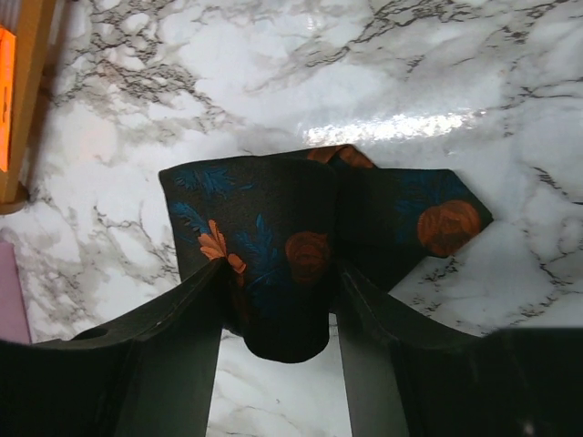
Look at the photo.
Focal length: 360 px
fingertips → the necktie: 31 millimeters
